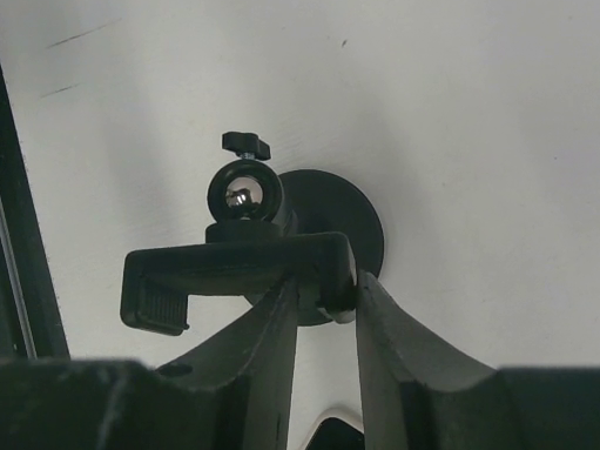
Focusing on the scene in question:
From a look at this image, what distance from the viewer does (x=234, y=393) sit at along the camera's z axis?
61 mm

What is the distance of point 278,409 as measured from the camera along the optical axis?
10.3 cm

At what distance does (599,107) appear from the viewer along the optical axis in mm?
325

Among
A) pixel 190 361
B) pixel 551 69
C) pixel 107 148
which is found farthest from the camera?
pixel 107 148

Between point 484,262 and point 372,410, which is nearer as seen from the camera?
point 372,410

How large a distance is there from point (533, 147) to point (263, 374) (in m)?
0.317

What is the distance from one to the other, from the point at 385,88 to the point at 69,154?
253mm

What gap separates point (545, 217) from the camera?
1.047 ft

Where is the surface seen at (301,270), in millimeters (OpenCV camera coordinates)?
(1, 14, 140)

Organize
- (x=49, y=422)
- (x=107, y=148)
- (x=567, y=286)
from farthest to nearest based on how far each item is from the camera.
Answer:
(x=107, y=148) → (x=567, y=286) → (x=49, y=422)

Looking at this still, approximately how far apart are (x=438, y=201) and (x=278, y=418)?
0.259 meters

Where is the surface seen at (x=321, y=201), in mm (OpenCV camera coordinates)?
(16, -17, 335)

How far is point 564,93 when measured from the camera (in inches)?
13.00

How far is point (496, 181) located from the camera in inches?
12.89

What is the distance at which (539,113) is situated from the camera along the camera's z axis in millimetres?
330

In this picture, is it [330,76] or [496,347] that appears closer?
[496,347]

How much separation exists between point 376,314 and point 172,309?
8.5cm

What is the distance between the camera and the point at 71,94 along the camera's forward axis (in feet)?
1.250

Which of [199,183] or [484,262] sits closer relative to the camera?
[484,262]

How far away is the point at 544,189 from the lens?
0.322 meters

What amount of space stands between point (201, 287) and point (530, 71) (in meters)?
0.306

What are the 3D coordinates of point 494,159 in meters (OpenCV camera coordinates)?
(0.144, -0.049, 0.330)

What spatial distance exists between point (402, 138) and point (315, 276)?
0.751 ft
